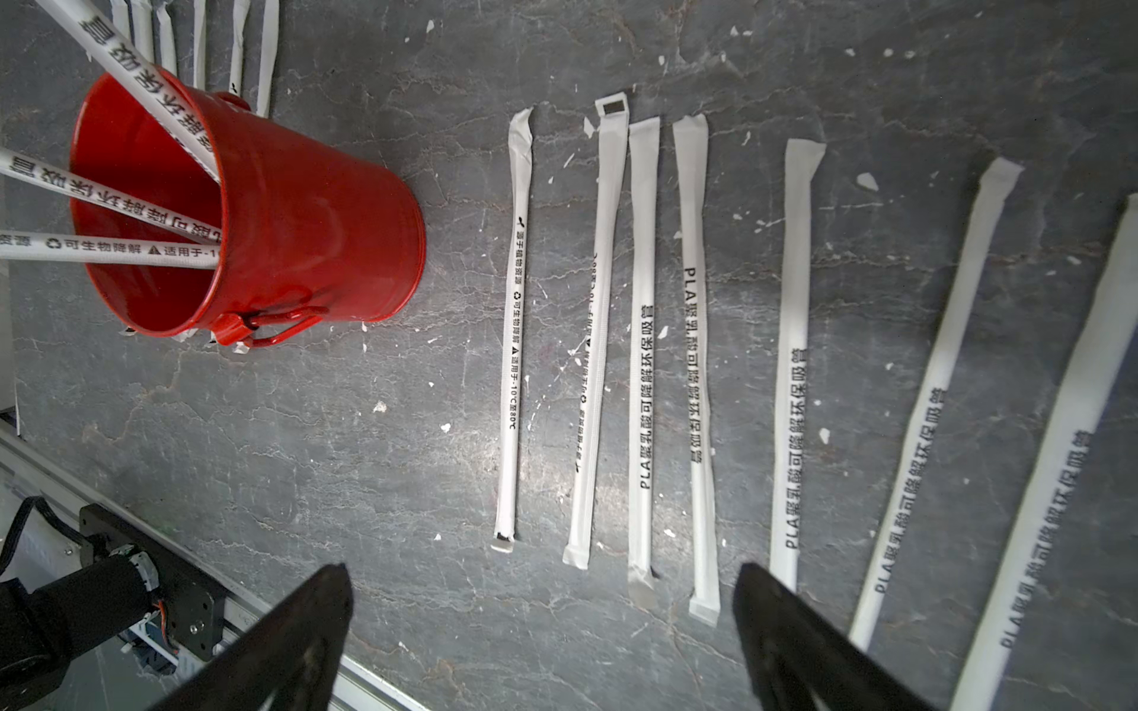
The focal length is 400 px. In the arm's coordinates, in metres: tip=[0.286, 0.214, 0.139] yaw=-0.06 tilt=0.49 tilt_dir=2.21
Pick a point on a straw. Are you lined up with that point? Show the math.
Straw: at (207, 233)
Where the gripper would land: (627, 434)
Offset right in the picture ≈ -0.174 m
Offset up in the picture ≈ 0.093 m
Picture right, in the arm's axes = (cos(yaw), sin(yaw)) = (cos(-0.06), sin(-0.06)) = (0.998, -0.060)
Picture up, in the arm's axes = (-sin(yaw), cos(yaw)) = (0.060, 0.998)
Move = offset right × picture right + offset up × picture up = -0.174 × (0.998, -0.060) + 0.093 × (0.060, 0.998) = (-0.168, 0.103) m
New position = tip + move = (0.286, 0.214) + (-0.168, 0.103) = (0.118, 0.317) m
Distance to move = √((-0.168)² + 0.103²) = 0.197 m
Lined up (within 0.02 m)? 0.197 ≥ 0.02, so no
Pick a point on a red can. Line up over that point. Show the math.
Red can: at (317, 215)
Where the gripper would land: (627, 434)
Offset right in the picture ≈ -0.125 m
Offset up in the picture ≈ 0.099 m
Picture right, in the arm's axes = (cos(yaw), sin(yaw)) = (cos(-0.06), sin(-0.06)) = (0.998, -0.060)
Picture up, in the arm's axes = (-sin(yaw), cos(yaw)) = (0.060, 0.998)
Move = offset right × picture right + offset up × picture up = -0.125 × (0.998, -0.060) + 0.099 × (0.060, 0.998) = (-0.119, 0.106) m
New position = tip + move = (0.286, 0.214) + (-0.119, 0.106) = (0.167, 0.320) m
Distance to move = √((-0.119)² + 0.106²) = 0.159 m
Lined up before the move (within 0.02 m)? 0.159 ≥ 0.02, so no
